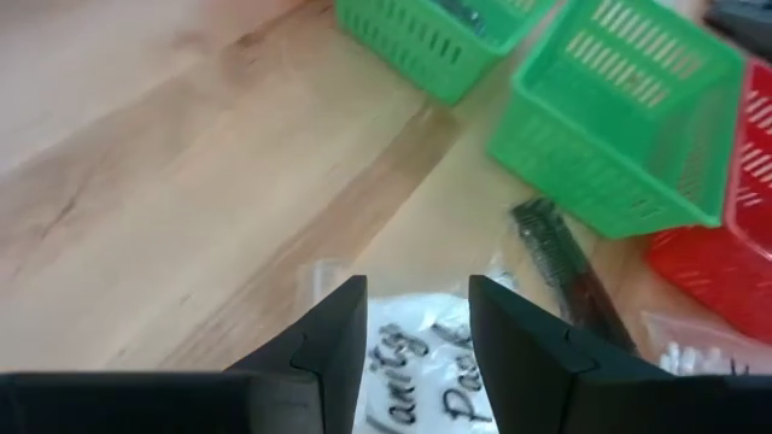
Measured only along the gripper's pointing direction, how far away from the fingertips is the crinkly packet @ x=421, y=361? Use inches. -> It's 0.6 inches.
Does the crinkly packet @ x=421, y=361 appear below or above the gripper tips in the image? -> The crinkly packet @ x=421, y=361 appears below the gripper tips in the image.
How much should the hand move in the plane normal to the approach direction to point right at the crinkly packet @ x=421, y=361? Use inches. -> You'd move 0.1 inches to the right and 1.5 inches down.
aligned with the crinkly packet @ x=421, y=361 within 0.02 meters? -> No.
